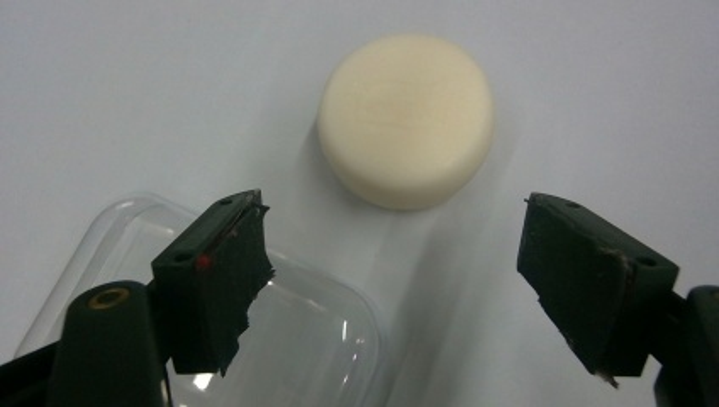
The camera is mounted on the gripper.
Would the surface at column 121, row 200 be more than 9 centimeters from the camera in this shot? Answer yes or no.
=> Yes.
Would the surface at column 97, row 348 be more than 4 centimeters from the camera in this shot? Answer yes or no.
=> Yes.
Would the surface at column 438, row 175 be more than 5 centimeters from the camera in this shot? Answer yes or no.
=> Yes.
